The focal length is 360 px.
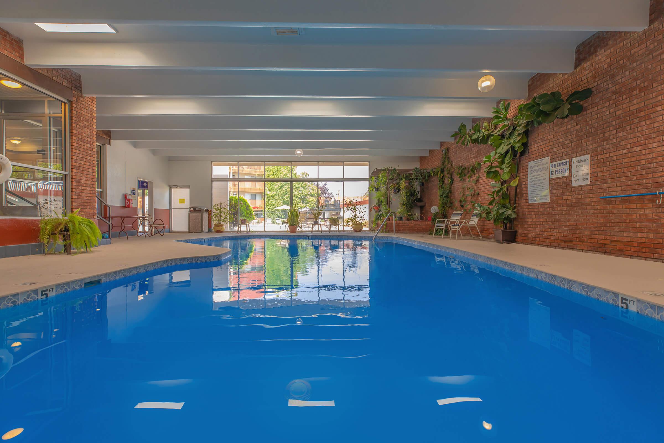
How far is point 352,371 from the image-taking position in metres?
1.84

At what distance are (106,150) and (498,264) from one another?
411 inches

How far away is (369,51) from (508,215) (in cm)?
467

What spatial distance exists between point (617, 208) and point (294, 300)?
4931 mm

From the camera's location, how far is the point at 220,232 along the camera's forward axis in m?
13.4

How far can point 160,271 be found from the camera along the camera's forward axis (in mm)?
4887

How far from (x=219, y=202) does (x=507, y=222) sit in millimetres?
10717

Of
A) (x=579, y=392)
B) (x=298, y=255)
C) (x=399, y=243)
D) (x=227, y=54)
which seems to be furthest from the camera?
(x=399, y=243)

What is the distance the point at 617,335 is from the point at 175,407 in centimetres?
271

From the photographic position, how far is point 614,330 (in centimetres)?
247

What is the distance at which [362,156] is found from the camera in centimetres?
1400

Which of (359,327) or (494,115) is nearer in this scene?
(359,327)

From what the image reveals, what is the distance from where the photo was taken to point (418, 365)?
1929 mm

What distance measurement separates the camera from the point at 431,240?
8.95 m

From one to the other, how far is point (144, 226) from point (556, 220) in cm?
1098

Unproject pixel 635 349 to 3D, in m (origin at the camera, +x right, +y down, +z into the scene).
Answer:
(1.82, 0.77, 2.14)

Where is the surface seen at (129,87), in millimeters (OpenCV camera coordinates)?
(-3688, -2436, 6504)

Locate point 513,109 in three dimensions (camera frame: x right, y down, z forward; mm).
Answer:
(4038, -2478, 7945)

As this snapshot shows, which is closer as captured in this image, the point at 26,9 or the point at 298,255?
the point at 26,9

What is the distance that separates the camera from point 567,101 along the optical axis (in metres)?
5.98

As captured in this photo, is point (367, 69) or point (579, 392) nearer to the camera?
point (579, 392)

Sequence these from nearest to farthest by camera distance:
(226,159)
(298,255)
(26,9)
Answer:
(26,9) < (298,255) < (226,159)

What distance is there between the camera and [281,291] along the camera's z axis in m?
3.75
